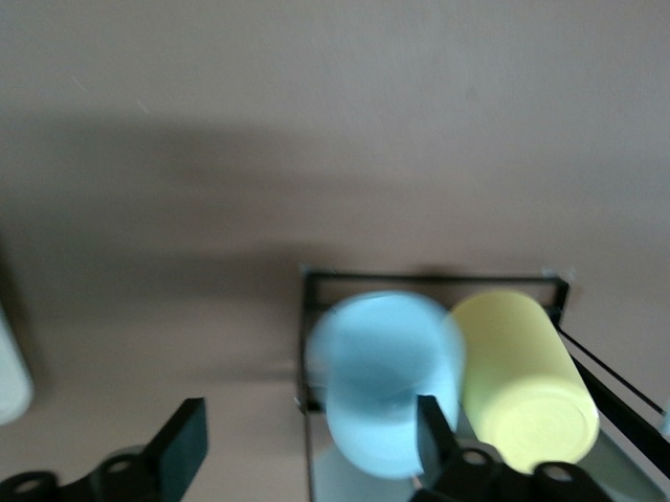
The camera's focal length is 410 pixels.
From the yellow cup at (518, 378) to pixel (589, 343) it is 24.4 cm.
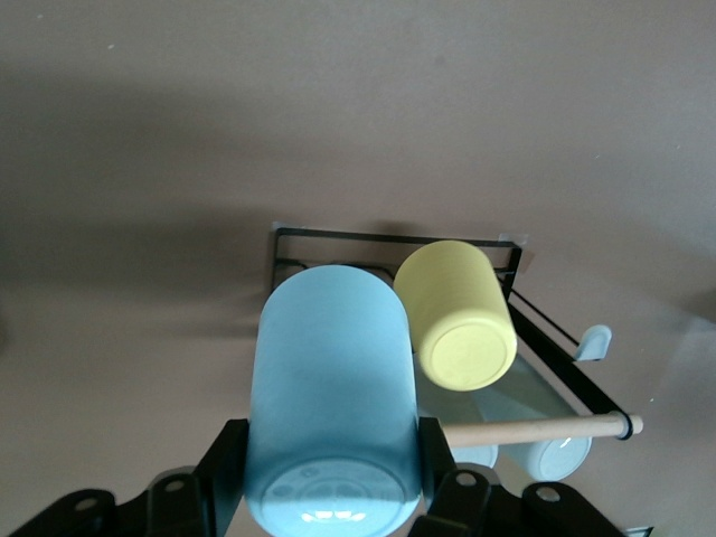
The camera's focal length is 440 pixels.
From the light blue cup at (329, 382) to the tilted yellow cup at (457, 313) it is 11.5 cm.
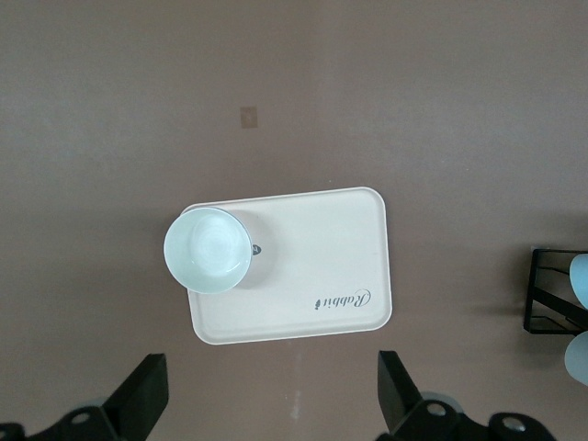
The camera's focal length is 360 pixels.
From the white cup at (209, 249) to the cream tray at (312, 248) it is 15.3 cm.
